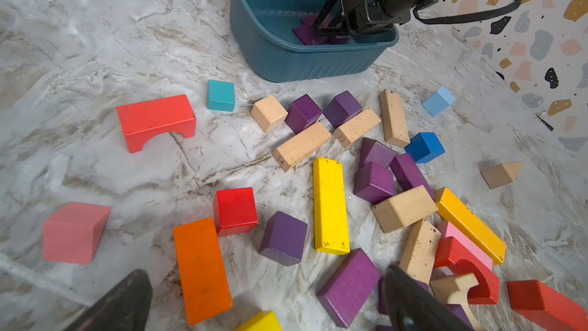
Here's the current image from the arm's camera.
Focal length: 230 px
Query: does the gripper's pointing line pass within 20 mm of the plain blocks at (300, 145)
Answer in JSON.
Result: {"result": false}
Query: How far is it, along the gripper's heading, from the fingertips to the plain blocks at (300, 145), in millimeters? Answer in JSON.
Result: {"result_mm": 159}
